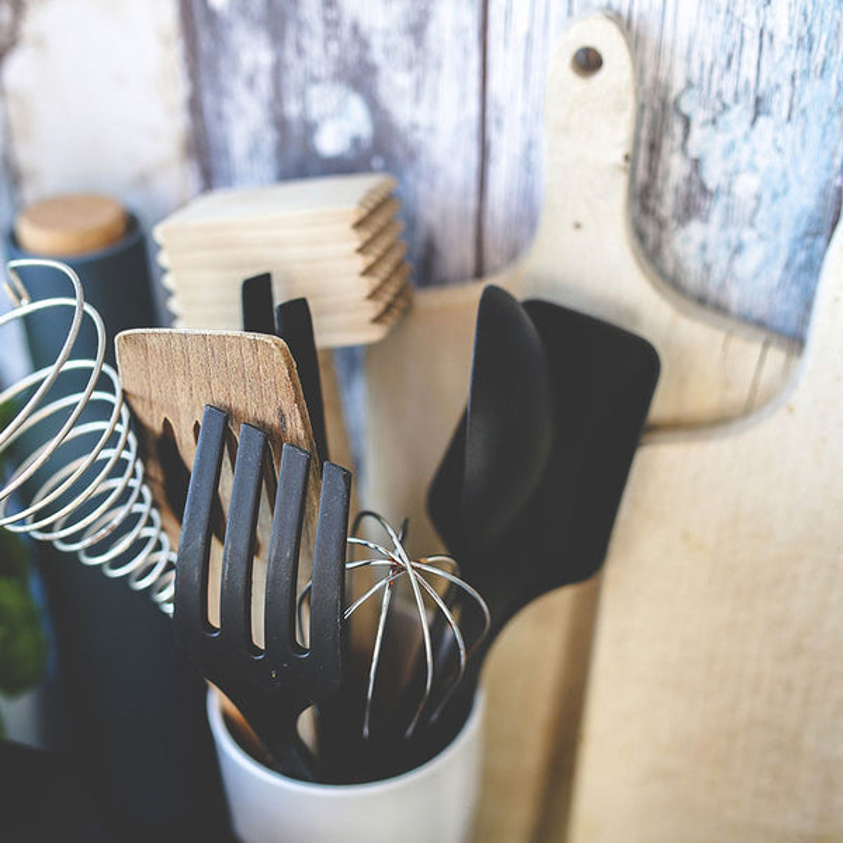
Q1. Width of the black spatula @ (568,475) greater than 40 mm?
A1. yes

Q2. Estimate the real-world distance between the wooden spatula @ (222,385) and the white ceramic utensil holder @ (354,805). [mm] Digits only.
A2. 176

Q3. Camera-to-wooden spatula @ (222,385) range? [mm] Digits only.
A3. 487

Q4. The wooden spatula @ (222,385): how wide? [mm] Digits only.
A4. 61

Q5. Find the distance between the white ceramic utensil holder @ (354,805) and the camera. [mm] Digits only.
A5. 537

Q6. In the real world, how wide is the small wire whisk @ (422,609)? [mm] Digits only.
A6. 68

